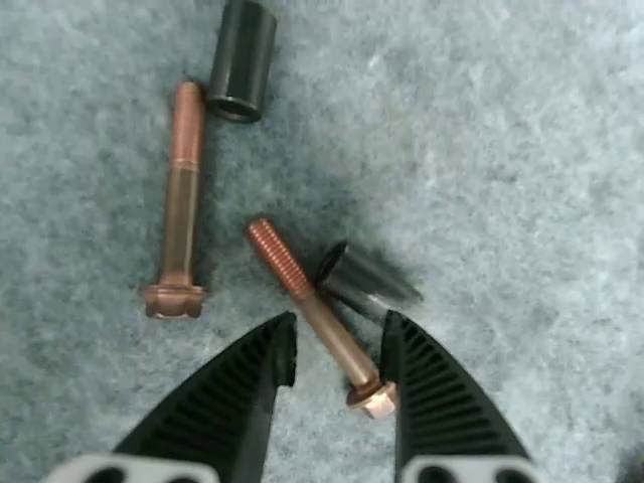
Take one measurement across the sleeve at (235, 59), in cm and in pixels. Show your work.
True size ~ 1.7 cm
Endpoints: (214, 55), (268, 66)
Apparent size = sqrt((268 - 214)**2 + (66 - 55)**2) = 55 px
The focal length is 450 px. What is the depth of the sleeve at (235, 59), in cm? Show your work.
Depth = focal length * true size / apparent size = 450 * 1.7 / 55 = 13.9 cm
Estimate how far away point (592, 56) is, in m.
0.20
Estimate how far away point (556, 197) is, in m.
0.18
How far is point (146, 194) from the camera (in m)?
0.14
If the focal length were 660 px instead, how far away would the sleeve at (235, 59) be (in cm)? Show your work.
Depth = focal length * true size / apparent size = 660 * 1.7 / 55 = 20.4 cm
